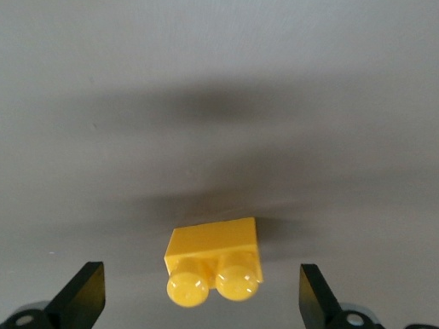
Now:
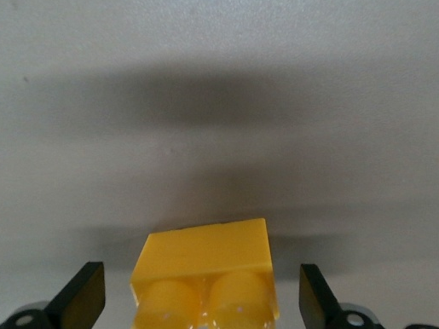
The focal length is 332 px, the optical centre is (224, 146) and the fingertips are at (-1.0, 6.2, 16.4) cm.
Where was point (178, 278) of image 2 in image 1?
[196, 255]
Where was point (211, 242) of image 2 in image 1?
[218, 234]
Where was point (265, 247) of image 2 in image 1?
[253, 235]
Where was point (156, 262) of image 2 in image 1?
[180, 246]
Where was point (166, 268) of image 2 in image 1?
[187, 250]
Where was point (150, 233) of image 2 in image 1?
[175, 228]
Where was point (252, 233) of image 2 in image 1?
[245, 226]
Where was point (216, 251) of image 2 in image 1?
[221, 239]
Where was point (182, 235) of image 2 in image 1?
[197, 229]
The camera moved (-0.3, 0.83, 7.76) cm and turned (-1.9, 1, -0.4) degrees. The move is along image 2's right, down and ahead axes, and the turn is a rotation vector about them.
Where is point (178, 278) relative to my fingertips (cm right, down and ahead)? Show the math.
In image 1: (196, 255)
Lens distortion: small
Without the rotation = (196, 255) rotated by (1.9, -1, 0.4) degrees = (190, 243)
Disparity in y = 243 - 278 = -35 px
Pixels from centre = 243 - 146 = 97 px
Depth = (focal length * move down - pixels from centre * move ahead) / disparity = (332 * 0.83 - 97 * 7.76) / (-35) = (275.56 - 752.72) / (-35) = -477.16 / (-35) = 13.6 cm
Right of the camera = (x - centre x) * depth / focal length = (178 - 224) * 13.6 / 332 = -1.9 cm
Down from the camera = (y - centre y) * depth / focal length = (278 - 146) * 13.6 / 332 = 5.4 cm
From the fingertips = (right, down, depth) - fingertips = (-1.9, 5.4, 13.6) - (-1.0, 6.2, 16.4) = (-0.9, -0.8, -2.8) cm
Between the fingers? maybe
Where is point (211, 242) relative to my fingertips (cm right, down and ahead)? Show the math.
In image 1: (218, 234)
Lens distortion: small
Without the rotation = (218, 234) rotated by (1.9, -1, 0.4) degrees = (212, 222)
Disparity in y = 222 - 242 = -20 px
Pixels from centre = 222 - 146 = 76 px
Depth = (focal length * move down - pixels from centre * move ahead) / disparity = (332 * 0.83 - 76 * 7.76) / (-20) = (275.56 - 589.76) / (-20) = -314.2 / (-20) = 15.7 cm
Right of the camera = (x - centre x) * depth / focal length = (211 - 224) * 15.7 / 332 = -0.6 cm
Down from the camera = (y - centre y) * depth / focal length = (242 - 146) * 15.7 / 332 = 4.5 cm
From the fingertips = (right, down, depth) - fingertips = (-0.6, 4.5, 15.7) - (-1.0, 6.2, 16.4) = (0.4, -1.7, -0.7) cm
Between the fingers? maybe
